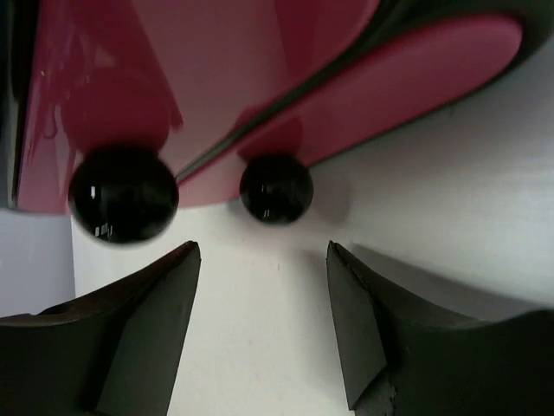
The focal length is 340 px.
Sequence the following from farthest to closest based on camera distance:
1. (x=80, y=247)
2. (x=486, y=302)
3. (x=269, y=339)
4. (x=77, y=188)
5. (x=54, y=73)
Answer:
(x=80, y=247) > (x=269, y=339) > (x=486, y=302) > (x=77, y=188) > (x=54, y=73)

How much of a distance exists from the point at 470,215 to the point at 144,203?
10.3cm

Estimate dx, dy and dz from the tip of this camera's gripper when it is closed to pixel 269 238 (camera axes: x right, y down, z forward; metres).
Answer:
(0.002, -0.002, 0.048)

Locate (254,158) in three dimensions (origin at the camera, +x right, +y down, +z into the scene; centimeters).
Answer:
(-0.9, -2.1, 13.1)

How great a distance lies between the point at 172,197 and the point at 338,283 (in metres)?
0.067

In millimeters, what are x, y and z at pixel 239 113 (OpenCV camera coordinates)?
(-10, -27, 91)

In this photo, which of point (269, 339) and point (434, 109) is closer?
point (434, 109)

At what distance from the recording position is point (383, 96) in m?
0.095

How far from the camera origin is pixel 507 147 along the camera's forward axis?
0.339 ft

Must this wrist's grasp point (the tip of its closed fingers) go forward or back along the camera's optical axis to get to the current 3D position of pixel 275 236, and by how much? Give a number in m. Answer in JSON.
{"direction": "forward", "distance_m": 0.044}

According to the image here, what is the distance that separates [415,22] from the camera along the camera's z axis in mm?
65

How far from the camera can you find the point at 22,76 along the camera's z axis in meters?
0.062

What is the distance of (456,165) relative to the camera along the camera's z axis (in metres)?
0.115

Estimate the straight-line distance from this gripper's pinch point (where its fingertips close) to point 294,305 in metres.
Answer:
0.050

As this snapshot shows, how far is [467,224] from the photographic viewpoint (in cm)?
11.3

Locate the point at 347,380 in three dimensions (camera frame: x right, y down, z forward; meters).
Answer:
(0.023, 0.055, 0.111)

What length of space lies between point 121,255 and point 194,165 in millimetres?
379

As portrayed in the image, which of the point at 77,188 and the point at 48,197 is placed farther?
the point at 48,197

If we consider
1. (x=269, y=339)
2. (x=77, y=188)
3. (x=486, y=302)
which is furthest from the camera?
(x=269, y=339)

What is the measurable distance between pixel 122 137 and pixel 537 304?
12.8cm

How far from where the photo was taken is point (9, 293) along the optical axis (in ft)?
2.393

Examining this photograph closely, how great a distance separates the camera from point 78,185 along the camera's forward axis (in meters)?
0.087

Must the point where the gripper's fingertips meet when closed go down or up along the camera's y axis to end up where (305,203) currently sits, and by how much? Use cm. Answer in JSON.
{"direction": "up", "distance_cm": 2.0}

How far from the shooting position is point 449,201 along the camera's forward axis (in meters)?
0.118

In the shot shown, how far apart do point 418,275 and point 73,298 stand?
2.898 ft

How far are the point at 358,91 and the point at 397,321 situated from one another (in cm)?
5.8

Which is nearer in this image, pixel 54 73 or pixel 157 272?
pixel 54 73
